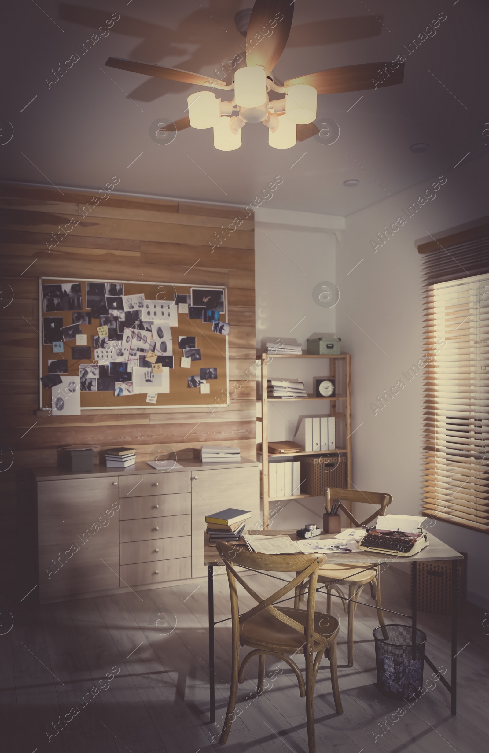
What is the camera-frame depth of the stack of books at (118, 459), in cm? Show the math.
Edge pixels: (104, 456), (135, 458)
Physical size across the view ≈ 22.4 cm
Size in the image = √((135 - 104)² + (458 - 456)²) = 31 px
Focal length ≈ 530 px
Distance = focal length × physical size / size in the image = 530 × 22.4 / 31 = 383.0 cm
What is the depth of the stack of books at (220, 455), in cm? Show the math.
Edge pixels: (201, 454), (240, 454)
Physical size across the view ≈ 29.7 cm
Size in the image = 240 - 201 = 39 px
Distance = focal length × physical size / size in the image = 530 × 29.7 / 39 = 403.6 cm
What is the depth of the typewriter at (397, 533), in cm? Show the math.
Edge pixels: (359, 539), (428, 543)
Physical size across the view ≈ 31.1 cm
Size in the image = √((428 - 359)² + (543 - 539)²) = 69 px
Distance = focal length × physical size / size in the image = 530 × 31.1 / 69 = 238.9 cm
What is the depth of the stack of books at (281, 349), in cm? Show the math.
Edge pixels: (266, 348), (302, 350)
Physical size across the view ≈ 30.6 cm
Size in the image = √((302 - 266)² + (350 - 348)²) = 36 px
Distance = focal length × physical size / size in the image = 530 × 30.6 / 36 = 450.5 cm
